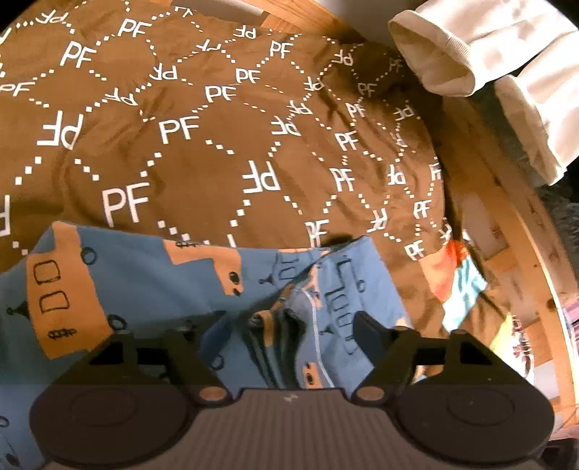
The distance between the lens and the spot at x=436, y=109 is 41.1 cm.
The depth of the spot at x=269, y=153 is 21.8 cm.
Between the spot at x=299, y=302 and the spot at x=436, y=109, the distance is 47.2 cm.
In camera coordinates, the spot at x=443, y=267 has a depth of 35.0 cm.
